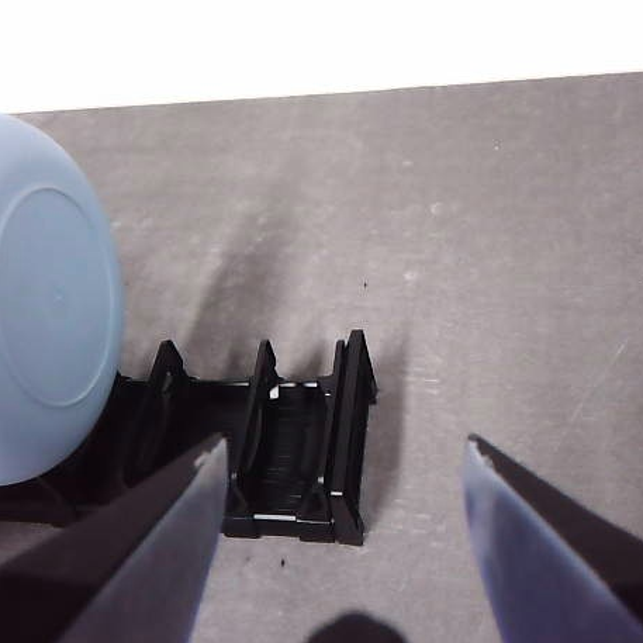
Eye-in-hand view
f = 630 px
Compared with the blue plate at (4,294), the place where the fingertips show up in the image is lower.
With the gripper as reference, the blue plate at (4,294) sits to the left.
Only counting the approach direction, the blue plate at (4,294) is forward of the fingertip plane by 189 millimetres.
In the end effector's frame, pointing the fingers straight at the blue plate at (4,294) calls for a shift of 165 millimetres left and 24 millimetres down.
